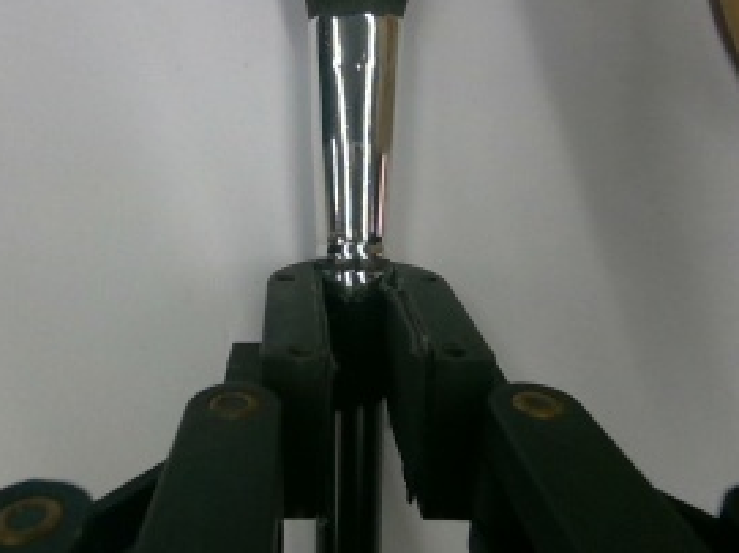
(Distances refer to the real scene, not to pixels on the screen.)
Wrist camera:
I'd like to know the distance between point (4, 464) and point (696, 151). Reply in plain English. The distance from point (4, 464) to point (696, 151) is 14.2 cm.
Can you see a brush? yes
What's the depth of point (426, 36) in this frame? Reply in plain English. In camera coordinates, point (426, 36) has a depth of 10.7 cm.
